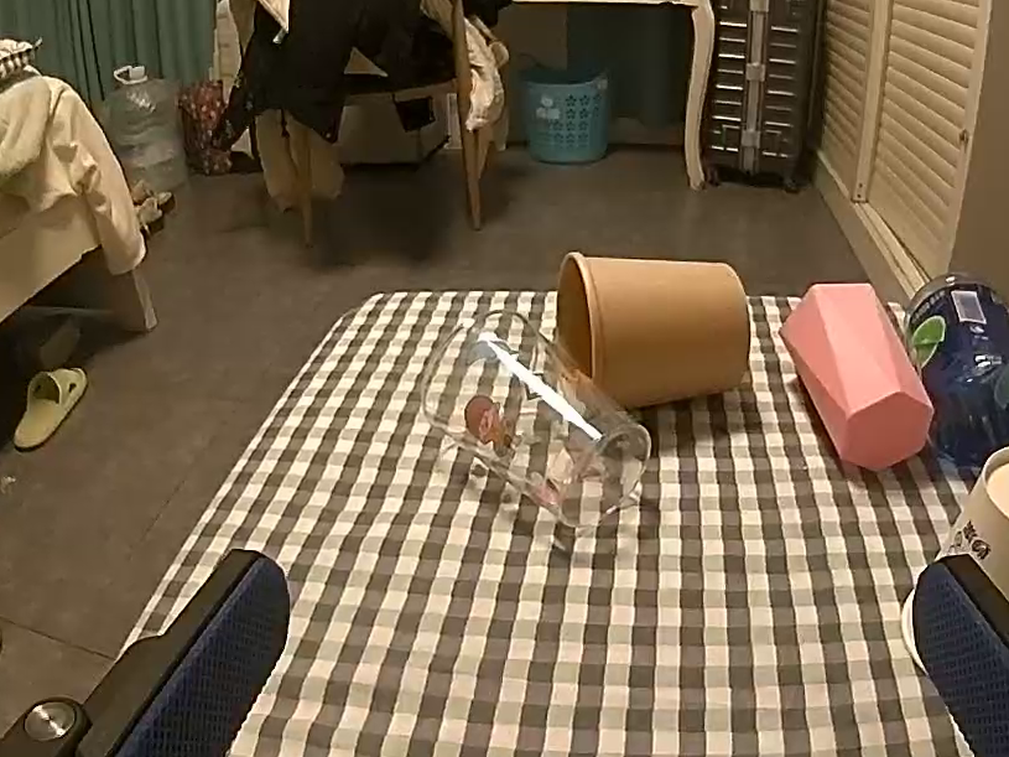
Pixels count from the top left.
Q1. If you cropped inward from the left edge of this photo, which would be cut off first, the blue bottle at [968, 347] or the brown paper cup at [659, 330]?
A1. The brown paper cup.

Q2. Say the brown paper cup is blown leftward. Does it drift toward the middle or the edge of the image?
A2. The middle.

